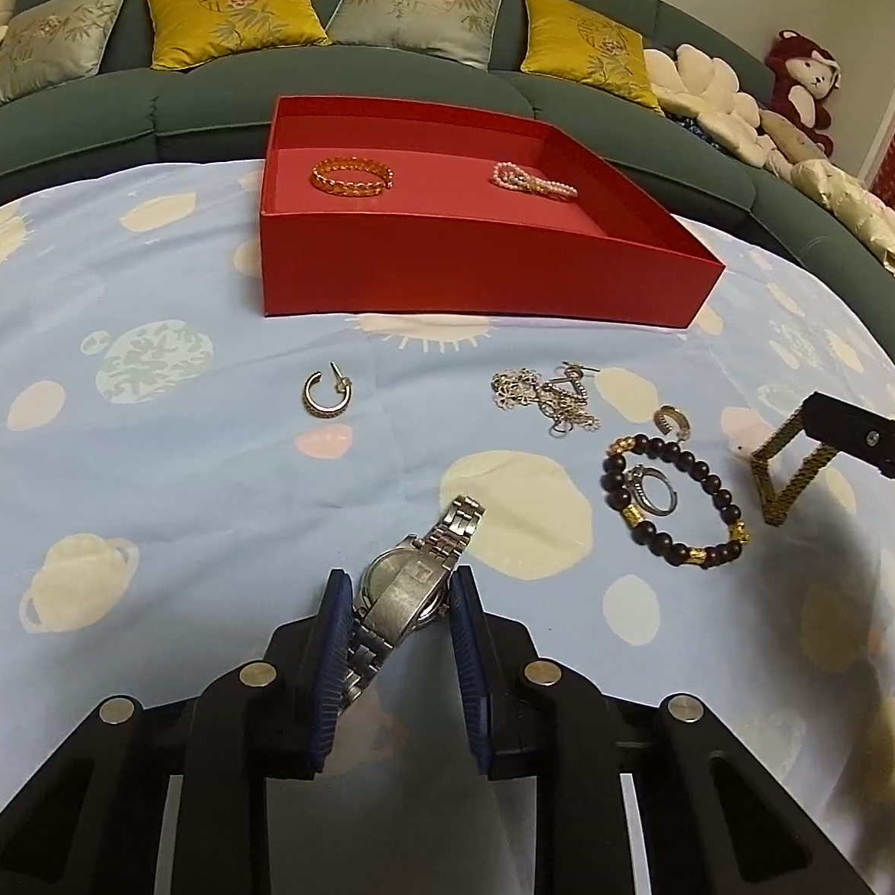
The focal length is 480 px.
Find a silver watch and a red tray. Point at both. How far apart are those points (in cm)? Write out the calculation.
Silver watch: at (403, 583), depth ≈ 12.2 cm
Red tray: at (446, 241), depth ≈ 17.4 cm
Gap across the image ≈ 12.2 cm
Depth gap = 17.4 − 12.2 = 5.2 cm
Distance = √(gap across the image² + depth gap²) = √(12.2² + 5.2²) = 13.3 cm
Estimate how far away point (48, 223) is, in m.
0.226
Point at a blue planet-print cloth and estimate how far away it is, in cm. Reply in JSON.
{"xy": [64, 487], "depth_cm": 13.3}
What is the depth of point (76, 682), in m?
0.099
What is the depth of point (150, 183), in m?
0.263
